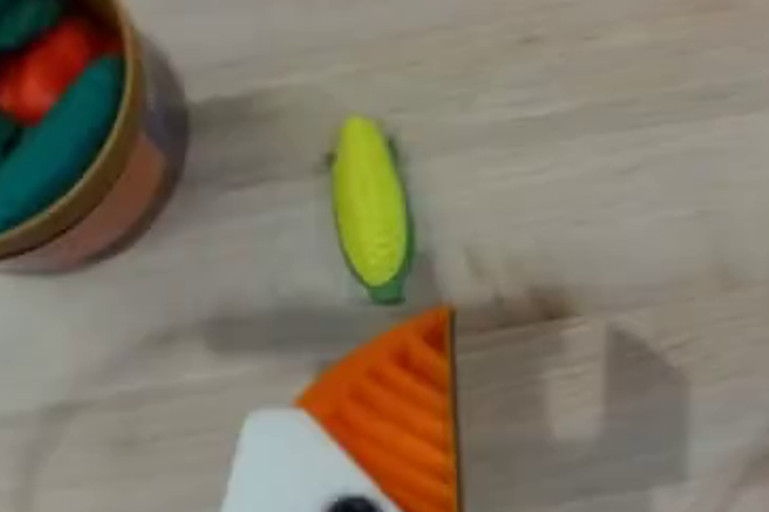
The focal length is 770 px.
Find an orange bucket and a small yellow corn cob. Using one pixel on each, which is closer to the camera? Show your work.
Orange bucket: at (75, 211), depth ≈ 31.0 cm
Small yellow corn cob: at (370, 200), depth ≈ 37.2 cm
Compare the depths: 31.0 < 37.2
Closer: orange bucket
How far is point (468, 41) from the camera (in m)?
0.438
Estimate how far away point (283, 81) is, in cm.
42.1
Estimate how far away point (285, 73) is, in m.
0.423
